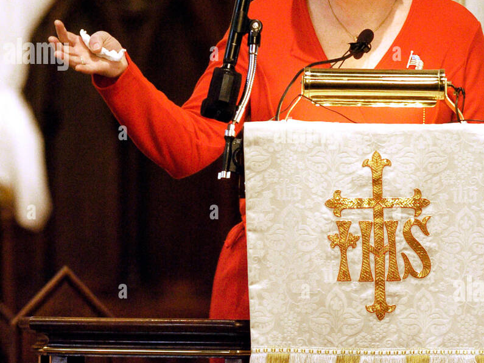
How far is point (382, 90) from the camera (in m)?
5.262
